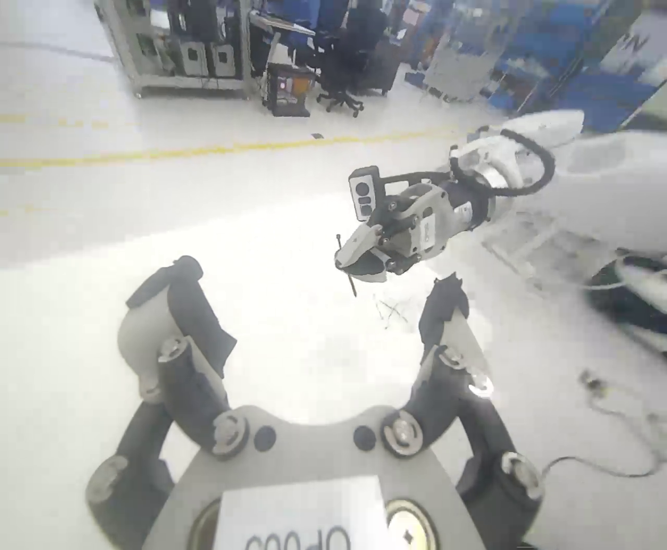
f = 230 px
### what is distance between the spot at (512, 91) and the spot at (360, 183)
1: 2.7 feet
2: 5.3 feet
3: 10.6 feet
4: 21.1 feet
4

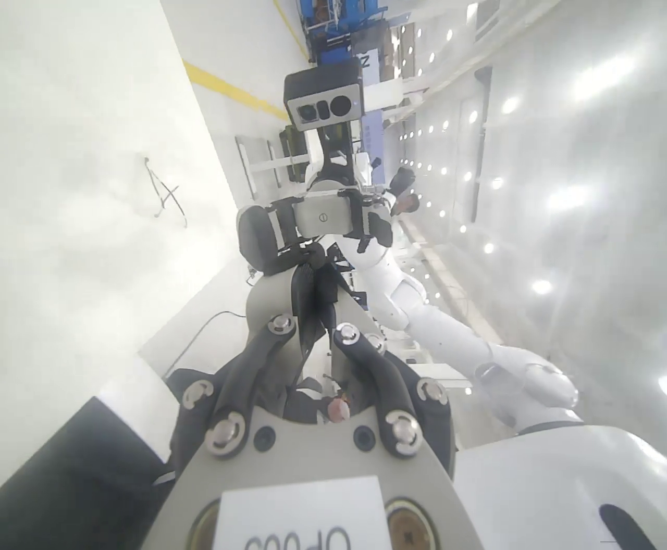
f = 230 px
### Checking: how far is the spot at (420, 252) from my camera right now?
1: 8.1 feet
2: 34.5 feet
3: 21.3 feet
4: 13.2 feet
3

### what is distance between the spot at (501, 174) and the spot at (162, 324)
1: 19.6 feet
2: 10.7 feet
1

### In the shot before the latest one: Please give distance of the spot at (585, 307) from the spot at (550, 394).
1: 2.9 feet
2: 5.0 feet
1

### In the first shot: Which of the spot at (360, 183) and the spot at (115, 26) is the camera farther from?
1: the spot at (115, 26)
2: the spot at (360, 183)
1

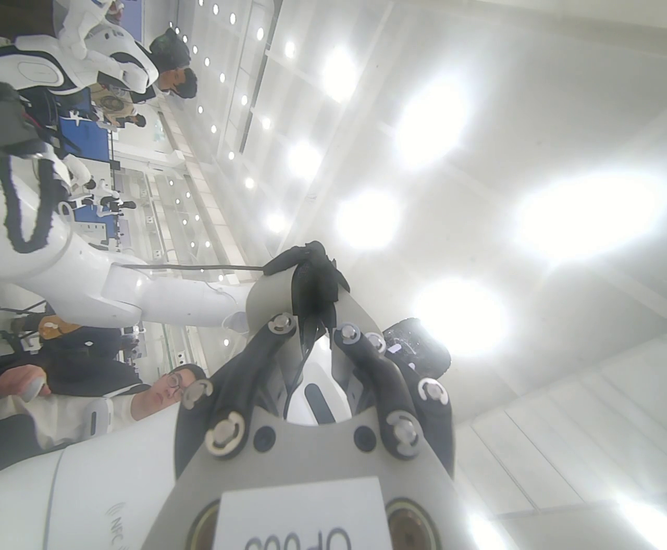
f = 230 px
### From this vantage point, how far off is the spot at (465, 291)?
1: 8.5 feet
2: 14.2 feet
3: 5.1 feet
2

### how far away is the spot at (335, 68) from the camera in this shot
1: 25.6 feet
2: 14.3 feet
2

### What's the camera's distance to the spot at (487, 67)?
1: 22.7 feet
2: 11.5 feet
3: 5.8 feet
2

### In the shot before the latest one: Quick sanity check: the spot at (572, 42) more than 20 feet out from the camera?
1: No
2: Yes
1

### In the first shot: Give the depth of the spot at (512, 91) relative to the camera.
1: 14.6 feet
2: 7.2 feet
1

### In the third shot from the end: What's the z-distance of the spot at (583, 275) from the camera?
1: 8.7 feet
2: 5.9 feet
2

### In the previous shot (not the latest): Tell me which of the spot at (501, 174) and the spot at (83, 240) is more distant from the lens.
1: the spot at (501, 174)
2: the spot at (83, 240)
1

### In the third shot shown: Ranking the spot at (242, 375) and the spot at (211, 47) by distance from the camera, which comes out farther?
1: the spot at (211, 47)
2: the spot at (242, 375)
1

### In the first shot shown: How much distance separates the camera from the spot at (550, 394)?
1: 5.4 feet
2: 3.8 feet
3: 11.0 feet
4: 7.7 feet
2

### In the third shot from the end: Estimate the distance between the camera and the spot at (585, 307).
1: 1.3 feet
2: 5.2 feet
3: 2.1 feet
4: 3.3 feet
2

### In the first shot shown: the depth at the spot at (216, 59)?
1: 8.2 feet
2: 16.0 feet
1

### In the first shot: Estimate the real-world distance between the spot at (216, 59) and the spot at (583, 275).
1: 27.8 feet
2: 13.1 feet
2

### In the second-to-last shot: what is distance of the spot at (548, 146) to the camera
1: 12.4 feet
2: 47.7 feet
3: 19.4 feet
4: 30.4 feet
1

